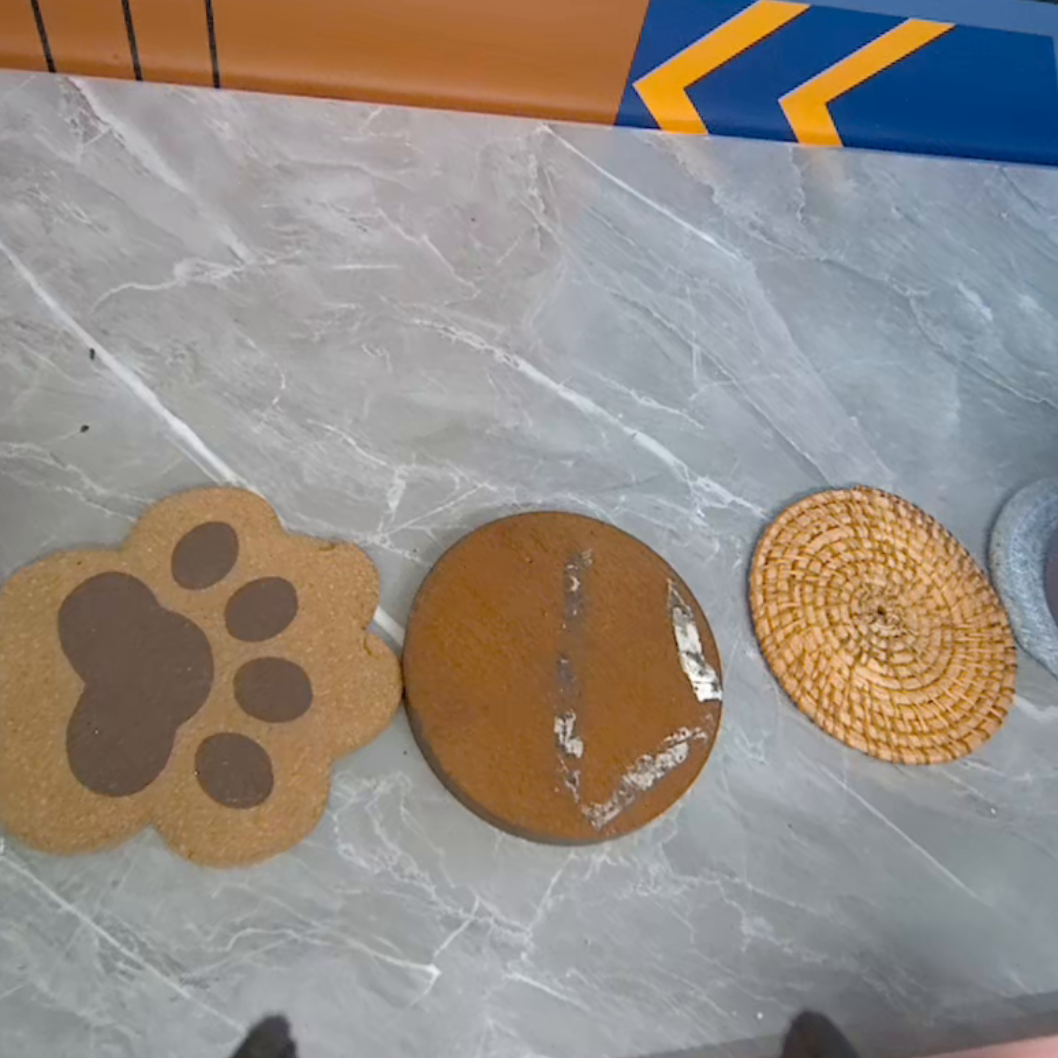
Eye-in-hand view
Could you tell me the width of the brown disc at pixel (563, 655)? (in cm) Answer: 10.7 centimeters
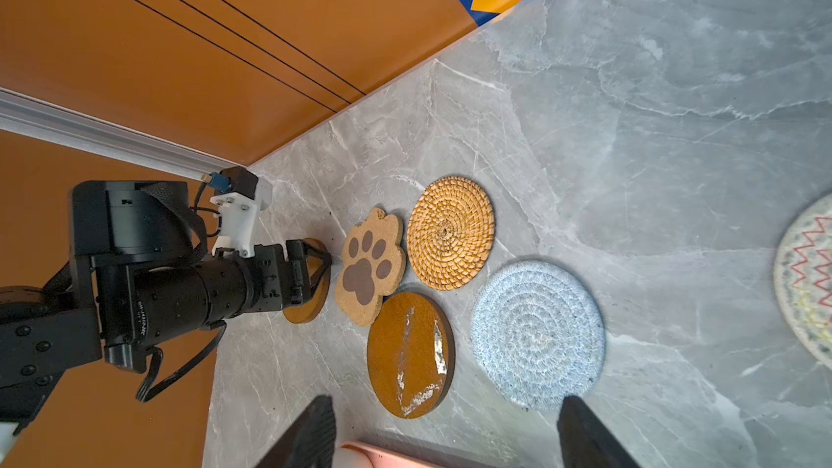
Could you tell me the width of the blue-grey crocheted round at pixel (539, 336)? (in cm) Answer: 10.4 centimeters
